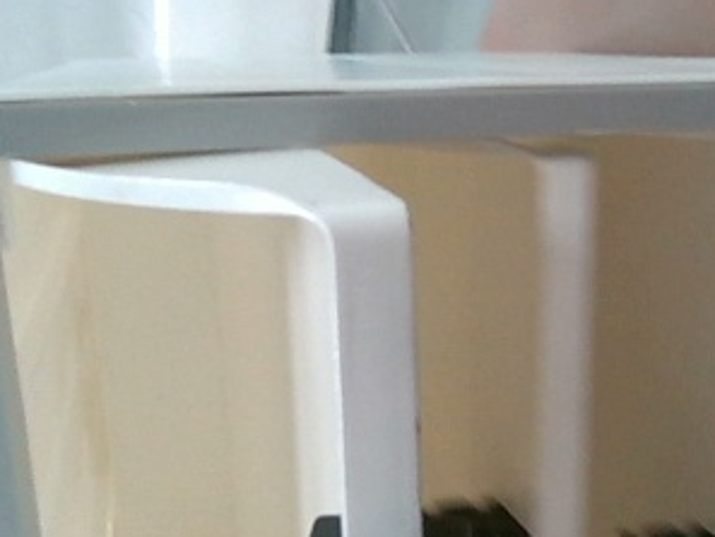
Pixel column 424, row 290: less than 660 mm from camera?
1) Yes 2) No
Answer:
1
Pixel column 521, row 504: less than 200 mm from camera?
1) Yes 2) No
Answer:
2
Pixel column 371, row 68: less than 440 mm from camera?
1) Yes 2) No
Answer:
1
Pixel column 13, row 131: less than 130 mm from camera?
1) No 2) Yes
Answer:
1
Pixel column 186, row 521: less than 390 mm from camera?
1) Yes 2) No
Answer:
1
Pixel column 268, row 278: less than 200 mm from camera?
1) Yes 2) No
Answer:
2
